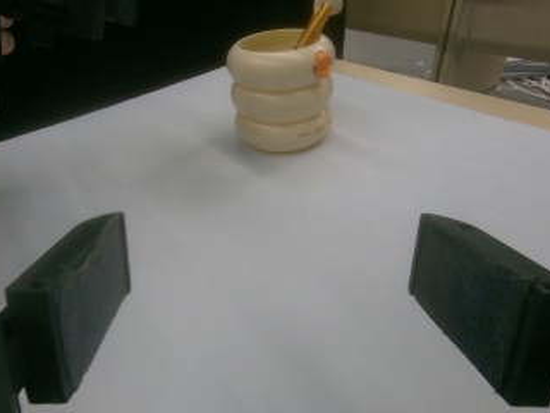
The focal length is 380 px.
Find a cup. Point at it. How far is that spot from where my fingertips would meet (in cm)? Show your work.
Where the fingertips would meet: at (264, 228), depth ≈ 11.2 cm
Cup: at (282, 90), depth ≈ 33.8 cm
Forward = object depth - fingertip depth = 33.8 - 11.2 = 22.6 cm
Right of the fingertips ≈ 3.5 cm
Down from the fingertips ≈ -11.1 cm
Straight-line distance = sqrt(forward^2 + right^2 + down^2) = sqrt(22.6^2 + 3.5^2 + (-11.1)^2) = 25.4 cm
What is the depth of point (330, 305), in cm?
23.3
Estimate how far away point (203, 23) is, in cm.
57.6
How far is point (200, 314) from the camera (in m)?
0.24
